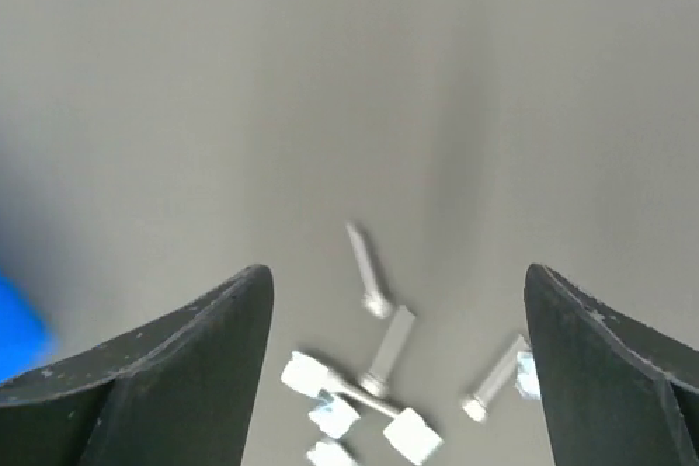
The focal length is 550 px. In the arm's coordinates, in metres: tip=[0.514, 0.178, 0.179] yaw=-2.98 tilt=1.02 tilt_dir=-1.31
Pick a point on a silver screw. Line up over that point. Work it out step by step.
Silver screw: pixel (375, 381)
Going straight down, the gripper lands at: (444, 277)
Offset right in the image: about -0.039 m
Offset up in the image: about -0.057 m
Image right, in the arm's axes = (cos(yaw), sin(yaw)) = (cos(-2.98), sin(-2.98)) = (-0.987, -0.161)
Image up, in the arm's axes = (-sin(yaw), cos(yaw)) = (0.161, -0.987)
Move = offset right * image right + offset up * image up = -0.039 * (-0.987, -0.161) + (-0.057) * (0.161, -0.987) = (0.029, 0.063) m
Target = tip + move = (0.514, 0.178) + (0.029, 0.063) = (0.543, 0.241) m
Length of the move = sqrt(0.029^2 + 0.063^2) = 0.069 m
Lined up to begin with (within 0.02 m)? 0.069 >= 0.02, so no
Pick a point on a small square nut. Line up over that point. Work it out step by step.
Small square nut: pixel (409, 435)
Going straight down, the gripper lands at: (444, 277)
Offset right in the image: about -0.019 m
Offset up in the image: about -0.084 m
Image right, in the arm's axes = (cos(yaw), sin(yaw)) = (cos(-2.98), sin(-2.98)) = (-0.987, -0.161)
Image up, in the arm's axes = (-sin(yaw), cos(yaw)) = (0.161, -0.987)
Move = offset right * image right + offset up * image up = -0.019 * (-0.987, -0.161) + (-0.084) * (0.161, -0.987) = (0.005, 0.086) m
Target = tip + move = (0.514, 0.178) + (0.005, 0.086) = (0.519, 0.264) m
Length of the move = sqrt(0.005^2 + 0.086^2) = 0.086 m
Lined up to begin with (within 0.02 m)? 0.086 >= 0.02, so no
